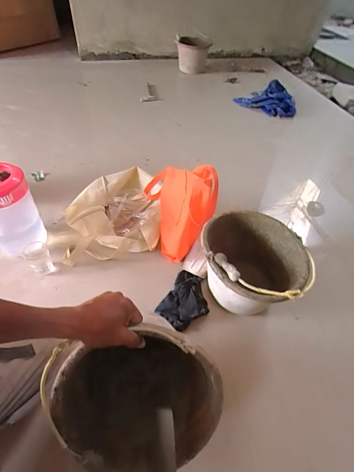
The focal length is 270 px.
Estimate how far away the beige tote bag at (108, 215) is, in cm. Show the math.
Edge pixels: (111, 174), (111, 259)
True size: about 30.7 cm
Size in the image = 259 - 174 = 85 px
Depth = focal length * true size / size in the image = 270 * 30.7 / 85 = 97.5 cm
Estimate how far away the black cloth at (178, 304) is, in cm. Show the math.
Edge pixels: (202, 279), (171, 325)
True size: about 16.1 cm
Size in the image = sqrt((202 - 171)^2 + (325 - 279)^2) = 55 px
Depth = focal length * true size / size in the image = 270 * 16.1 / 55 = 79.0 cm
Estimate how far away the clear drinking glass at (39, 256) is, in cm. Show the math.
Edge pixels: (33, 242), (47, 274)
True size: about 10.9 cm
Size in the image = sqrt((47 - 33)^2 + (274 - 242)^2) = 35 px
Depth = focal length * true size / size in the image = 270 * 10.9 / 35 = 84.1 cm
